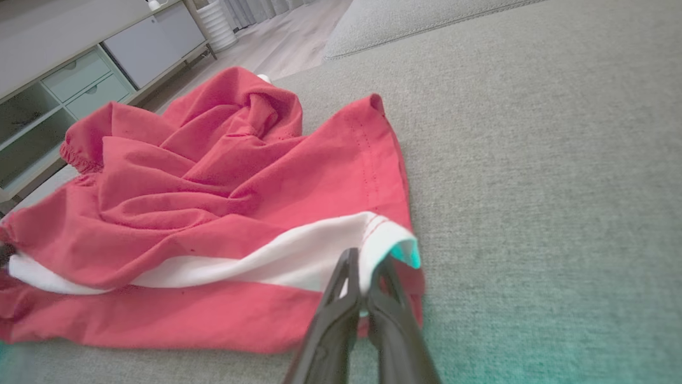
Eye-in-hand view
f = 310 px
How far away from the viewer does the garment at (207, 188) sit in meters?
Around 0.177 m.
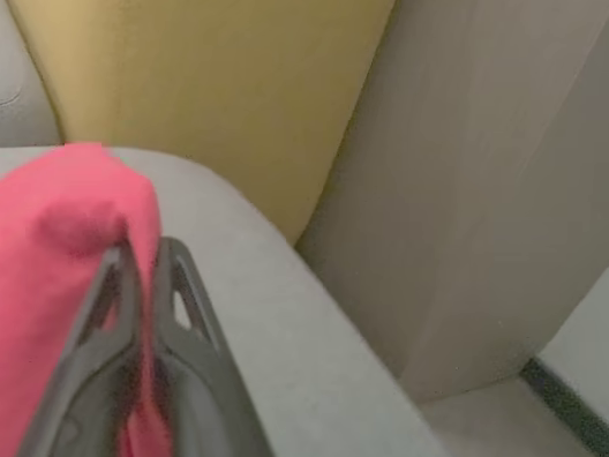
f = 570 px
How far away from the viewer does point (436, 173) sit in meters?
Around 0.613 m.
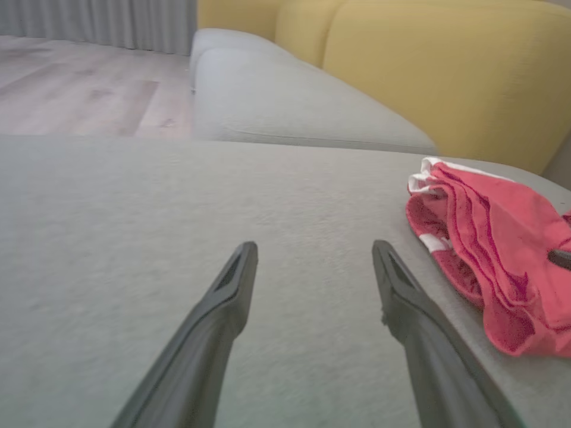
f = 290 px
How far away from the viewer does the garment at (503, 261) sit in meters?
Around 0.184 m.
